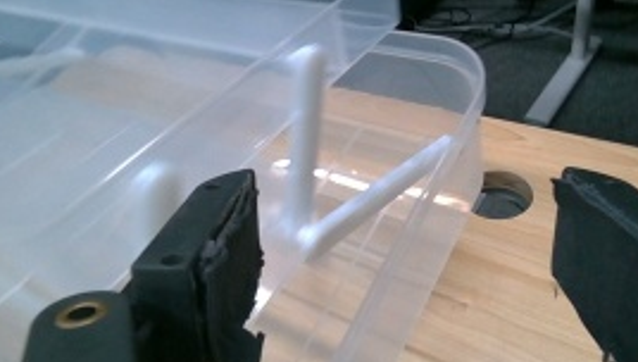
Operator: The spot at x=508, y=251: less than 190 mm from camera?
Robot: no
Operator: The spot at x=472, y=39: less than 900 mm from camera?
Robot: no
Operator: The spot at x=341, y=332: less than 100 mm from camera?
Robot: no
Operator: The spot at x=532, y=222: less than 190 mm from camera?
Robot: no
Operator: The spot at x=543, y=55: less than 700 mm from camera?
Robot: no
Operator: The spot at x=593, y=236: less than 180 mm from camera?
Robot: yes
